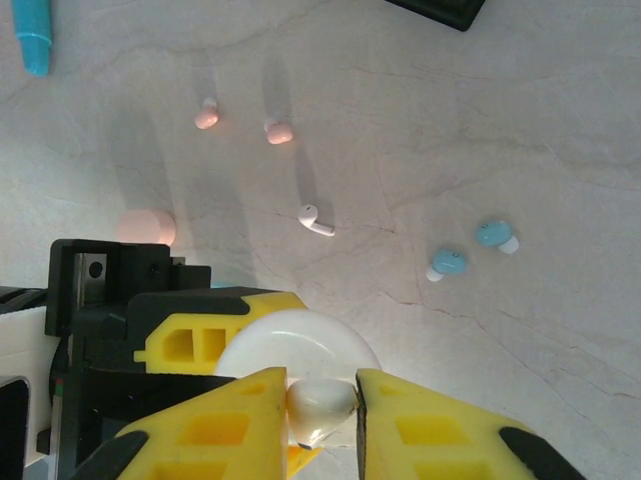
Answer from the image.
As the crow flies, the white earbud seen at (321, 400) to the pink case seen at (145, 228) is 31.1 centimeters.
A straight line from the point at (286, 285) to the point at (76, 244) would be 20.1 centimeters long.
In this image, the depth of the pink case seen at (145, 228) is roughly 35.4 centimeters.
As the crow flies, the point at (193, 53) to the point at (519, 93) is 27.4 centimeters.
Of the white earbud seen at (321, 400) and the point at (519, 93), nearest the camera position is the white earbud seen at (321, 400).
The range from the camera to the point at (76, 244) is 14.0 centimeters.
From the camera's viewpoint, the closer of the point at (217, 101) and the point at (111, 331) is the point at (111, 331).
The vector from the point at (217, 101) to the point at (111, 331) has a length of 27.0 centimeters.
